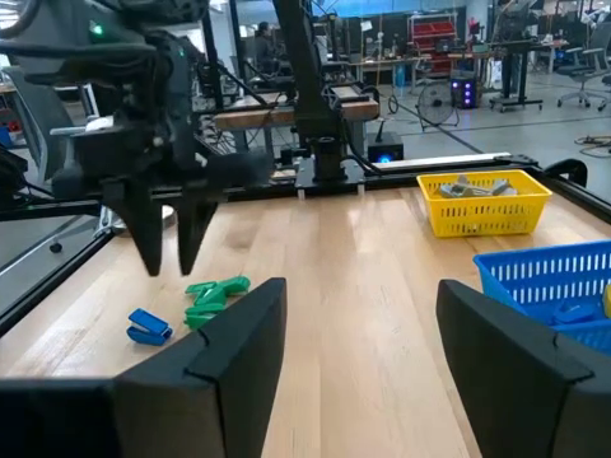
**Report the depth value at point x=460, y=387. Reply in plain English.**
Point x=460, y=387 sits 9.2 centimeters from the camera.

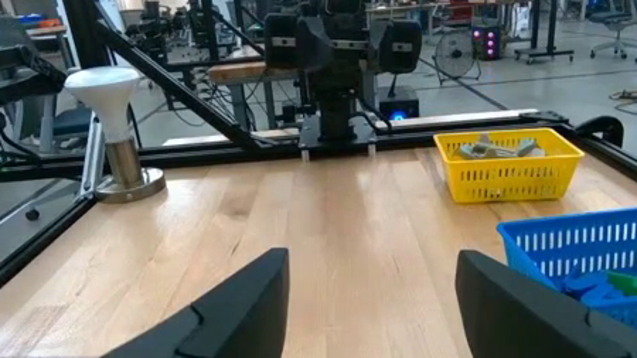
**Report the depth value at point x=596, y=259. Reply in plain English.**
Point x=596, y=259 sits 38.6 centimeters from the camera.

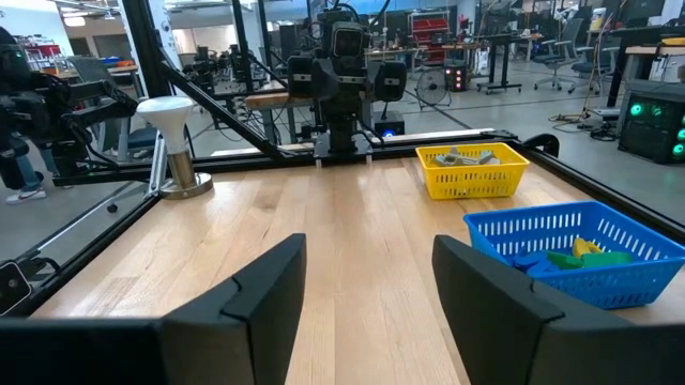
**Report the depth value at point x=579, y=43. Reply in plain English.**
Point x=579, y=43 sits 381.0 centimeters from the camera.

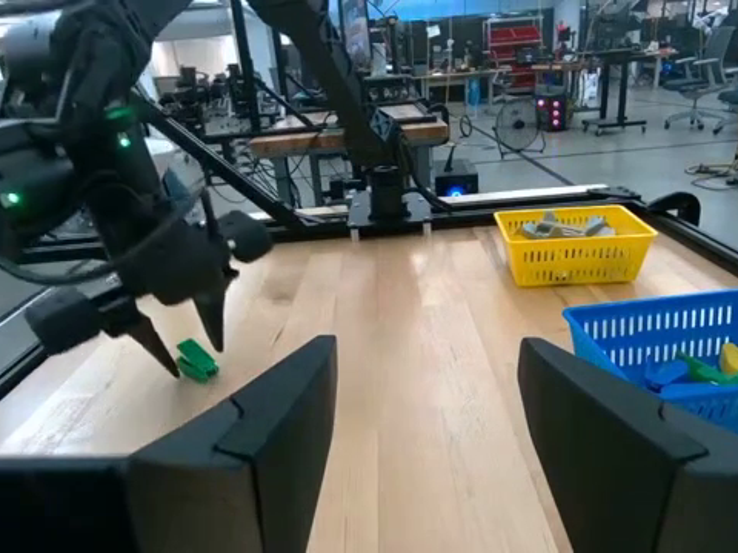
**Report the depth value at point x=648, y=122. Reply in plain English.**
Point x=648, y=122 sits 430.5 centimeters from the camera.

